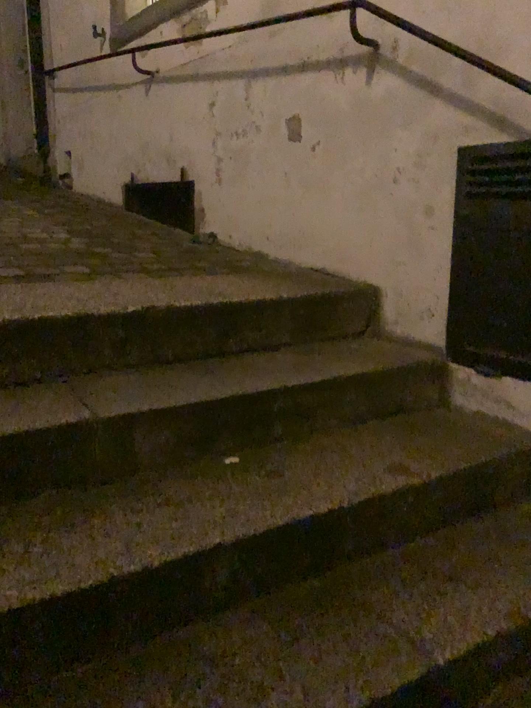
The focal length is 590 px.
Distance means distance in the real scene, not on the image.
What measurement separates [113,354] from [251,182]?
122 cm

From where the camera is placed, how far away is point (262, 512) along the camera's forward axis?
1206 millimetres

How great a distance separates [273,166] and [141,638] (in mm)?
1787

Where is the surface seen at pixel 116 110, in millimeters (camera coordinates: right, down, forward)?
(-866, -1376, 3428)

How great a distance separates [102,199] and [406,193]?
2482 mm

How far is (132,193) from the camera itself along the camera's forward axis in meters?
3.33

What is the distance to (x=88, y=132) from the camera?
3801 millimetres

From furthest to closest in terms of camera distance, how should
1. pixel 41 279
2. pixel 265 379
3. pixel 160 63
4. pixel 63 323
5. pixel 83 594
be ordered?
pixel 160 63 → pixel 41 279 → pixel 265 379 → pixel 63 323 → pixel 83 594

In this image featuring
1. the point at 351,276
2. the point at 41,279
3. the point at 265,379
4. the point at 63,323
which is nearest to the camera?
the point at 63,323

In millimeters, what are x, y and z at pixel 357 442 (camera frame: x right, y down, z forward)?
(244, 255, 1553)

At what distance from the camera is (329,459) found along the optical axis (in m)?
1.46

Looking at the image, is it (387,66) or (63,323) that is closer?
(63,323)

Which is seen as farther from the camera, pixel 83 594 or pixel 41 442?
pixel 41 442

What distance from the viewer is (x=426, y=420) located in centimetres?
171

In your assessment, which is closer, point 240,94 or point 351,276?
point 351,276

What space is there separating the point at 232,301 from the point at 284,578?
2.59 ft

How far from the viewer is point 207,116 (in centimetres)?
267

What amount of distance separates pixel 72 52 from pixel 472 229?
3412 mm

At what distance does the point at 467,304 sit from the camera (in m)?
1.68

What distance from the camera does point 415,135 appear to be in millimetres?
1750

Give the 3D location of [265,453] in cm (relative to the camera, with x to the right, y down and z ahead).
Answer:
(0, 27, 146)

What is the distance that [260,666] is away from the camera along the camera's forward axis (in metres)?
1.01

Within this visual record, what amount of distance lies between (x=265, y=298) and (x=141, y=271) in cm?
49
